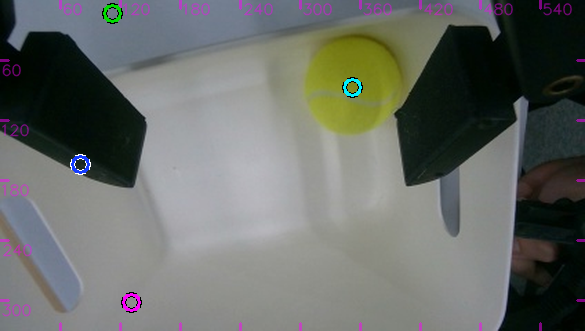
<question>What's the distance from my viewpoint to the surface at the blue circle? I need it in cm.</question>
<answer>7.8</answer>
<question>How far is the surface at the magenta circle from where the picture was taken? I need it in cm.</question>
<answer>24.1</answer>
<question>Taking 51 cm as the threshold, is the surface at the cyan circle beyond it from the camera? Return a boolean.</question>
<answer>false</answer>
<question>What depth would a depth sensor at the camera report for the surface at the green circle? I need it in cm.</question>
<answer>22.6</answer>
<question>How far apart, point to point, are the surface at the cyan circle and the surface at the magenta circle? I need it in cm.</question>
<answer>24.0</answer>
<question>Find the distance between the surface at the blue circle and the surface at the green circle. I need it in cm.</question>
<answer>20.5</answer>
